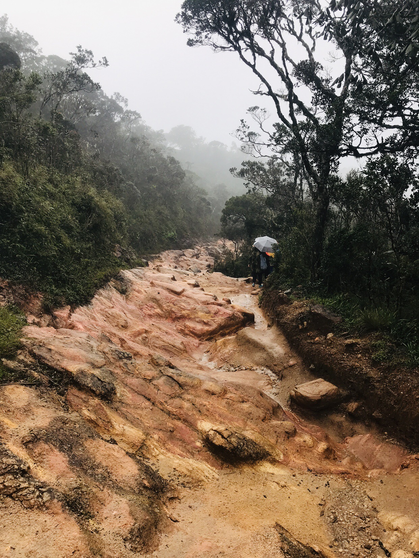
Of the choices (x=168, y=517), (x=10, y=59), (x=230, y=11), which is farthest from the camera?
(x=10, y=59)

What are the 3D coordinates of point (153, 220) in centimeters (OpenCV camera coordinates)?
(-528, -550, 2822)

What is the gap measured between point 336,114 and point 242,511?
369 inches

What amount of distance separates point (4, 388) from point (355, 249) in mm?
8283

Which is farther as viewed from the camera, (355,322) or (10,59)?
(10,59)

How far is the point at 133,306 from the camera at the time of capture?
10289mm

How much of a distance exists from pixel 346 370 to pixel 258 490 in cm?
324

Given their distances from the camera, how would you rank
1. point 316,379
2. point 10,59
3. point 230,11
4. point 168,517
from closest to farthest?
point 168,517 < point 316,379 < point 230,11 < point 10,59

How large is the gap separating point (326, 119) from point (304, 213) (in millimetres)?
3565

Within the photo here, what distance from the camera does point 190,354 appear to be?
8.85 meters

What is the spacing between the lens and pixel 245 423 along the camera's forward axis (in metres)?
5.21

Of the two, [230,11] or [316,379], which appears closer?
[316,379]

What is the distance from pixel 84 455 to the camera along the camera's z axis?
11.6 feet

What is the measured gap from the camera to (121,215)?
60.0 ft

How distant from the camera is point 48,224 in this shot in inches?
364

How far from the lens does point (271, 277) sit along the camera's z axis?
11984mm

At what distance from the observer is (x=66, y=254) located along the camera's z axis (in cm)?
939

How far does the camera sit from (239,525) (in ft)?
10.7

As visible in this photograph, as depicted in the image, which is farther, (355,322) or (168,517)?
(355,322)

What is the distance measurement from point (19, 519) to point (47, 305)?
5.68 meters

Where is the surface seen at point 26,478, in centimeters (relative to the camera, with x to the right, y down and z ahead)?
(-174, 190, 285)

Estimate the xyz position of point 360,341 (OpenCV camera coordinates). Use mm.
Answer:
(3195, 1334, 6371)

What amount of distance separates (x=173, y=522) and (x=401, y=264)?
6.09 m
